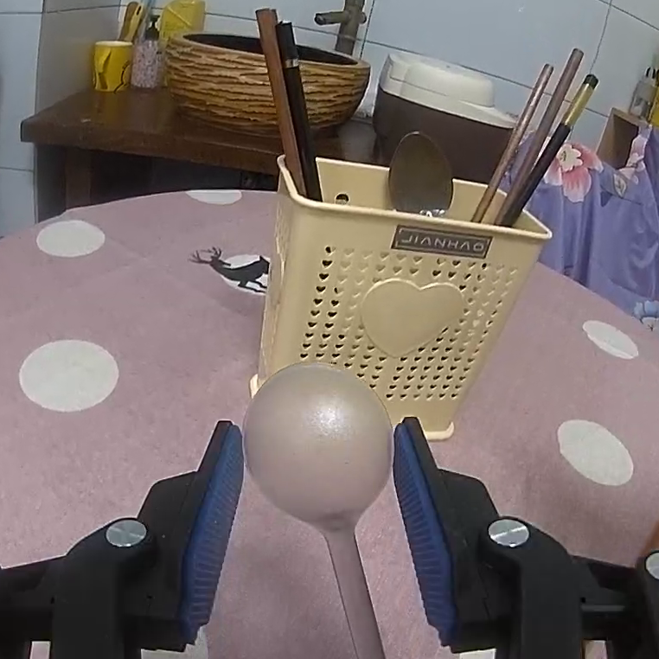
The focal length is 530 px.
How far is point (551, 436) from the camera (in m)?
0.360
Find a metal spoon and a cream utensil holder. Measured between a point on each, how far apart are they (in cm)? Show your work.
Metal spoon: at (420, 172), depth ≈ 29.0 cm
Cream utensil holder: at (406, 301), depth ≈ 26.9 cm
Gap across the image ≈ 7.4 cm
Depth gap = 29.0 - 26.9 = 2.1 cm
Distance = √(gap across the image² + depth gap²) = √(7.4² + 2.1²) = 7.7 cm
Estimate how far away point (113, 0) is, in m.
1.003
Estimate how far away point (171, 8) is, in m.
1.020
